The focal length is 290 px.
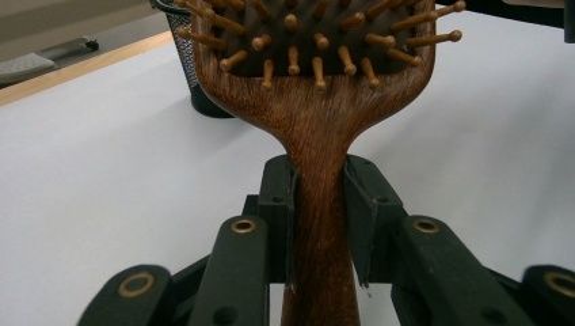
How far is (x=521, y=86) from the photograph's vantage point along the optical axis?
296 mm

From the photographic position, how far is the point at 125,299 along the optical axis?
2.02 inches

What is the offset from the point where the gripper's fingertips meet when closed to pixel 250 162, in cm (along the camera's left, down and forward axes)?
(4.0, -0.7, 12.5)

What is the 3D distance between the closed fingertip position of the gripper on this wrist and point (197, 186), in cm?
13.4

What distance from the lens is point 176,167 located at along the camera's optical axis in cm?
23.6

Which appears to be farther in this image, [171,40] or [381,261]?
[171,40]

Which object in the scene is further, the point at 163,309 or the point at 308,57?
the point at 308,57

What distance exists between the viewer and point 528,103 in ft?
0.90

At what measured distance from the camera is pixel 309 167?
8.4 centimetres

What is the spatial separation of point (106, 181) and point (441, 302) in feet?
0.81

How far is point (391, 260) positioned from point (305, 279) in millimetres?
23

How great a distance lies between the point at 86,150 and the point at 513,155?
0.35 metres

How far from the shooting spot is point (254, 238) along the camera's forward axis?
2.54 inches

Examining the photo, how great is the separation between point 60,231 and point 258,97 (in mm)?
196

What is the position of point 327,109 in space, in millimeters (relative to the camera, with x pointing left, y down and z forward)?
(-12, -15, 83)

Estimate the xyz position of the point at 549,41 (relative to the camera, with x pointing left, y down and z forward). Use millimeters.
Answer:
(-325, -149, 361)

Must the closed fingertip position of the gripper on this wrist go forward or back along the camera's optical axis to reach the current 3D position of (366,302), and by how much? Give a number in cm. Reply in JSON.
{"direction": "forward", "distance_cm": 4.6}

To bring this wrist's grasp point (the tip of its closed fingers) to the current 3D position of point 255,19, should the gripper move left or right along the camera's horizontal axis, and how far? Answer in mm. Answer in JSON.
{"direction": "left", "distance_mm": 19}

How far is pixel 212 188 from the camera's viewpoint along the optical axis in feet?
0.72

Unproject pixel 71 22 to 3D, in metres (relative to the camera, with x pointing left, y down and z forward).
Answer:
(0.837, -0.544, 1.132)

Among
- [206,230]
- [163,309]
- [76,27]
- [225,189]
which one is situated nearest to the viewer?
[163,309]

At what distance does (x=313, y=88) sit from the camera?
0.272ft

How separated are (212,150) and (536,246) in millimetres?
234

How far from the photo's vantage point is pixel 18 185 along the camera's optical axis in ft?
0.75

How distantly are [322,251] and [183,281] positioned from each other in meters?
0.04

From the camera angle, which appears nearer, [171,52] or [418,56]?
[418,56]

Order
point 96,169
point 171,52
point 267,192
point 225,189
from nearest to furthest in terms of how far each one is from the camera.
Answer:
point 267,192 < point 225,189 < point 96,169 < point 171,52
